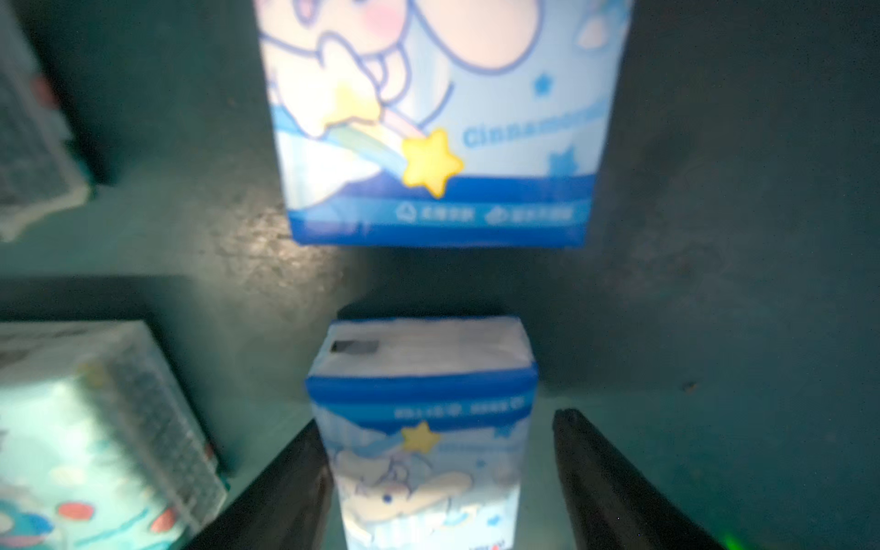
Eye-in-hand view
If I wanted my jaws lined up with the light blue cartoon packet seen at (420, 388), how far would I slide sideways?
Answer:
Looks like 0.5 centimeters left.
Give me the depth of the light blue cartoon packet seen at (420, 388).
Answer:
6.5 centimeters, roughly.
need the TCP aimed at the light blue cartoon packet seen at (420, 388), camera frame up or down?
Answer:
Looks like up.
